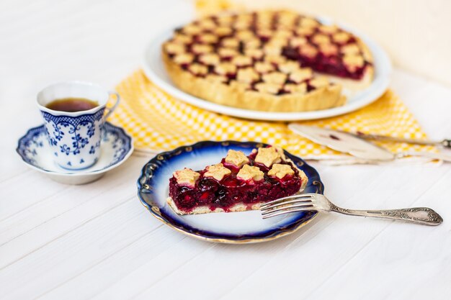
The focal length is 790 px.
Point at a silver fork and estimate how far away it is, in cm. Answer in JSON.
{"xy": [329, 206], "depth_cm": 77.7}
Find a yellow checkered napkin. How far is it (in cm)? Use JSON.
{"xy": [202, 125], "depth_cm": 96.6}
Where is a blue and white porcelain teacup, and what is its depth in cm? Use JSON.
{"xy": [76, 124], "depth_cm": 81.3}
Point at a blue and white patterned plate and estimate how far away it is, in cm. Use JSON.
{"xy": [217, 220], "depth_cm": 78.0}
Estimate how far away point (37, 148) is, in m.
0.868
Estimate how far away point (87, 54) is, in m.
1.165
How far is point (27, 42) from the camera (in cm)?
119.3
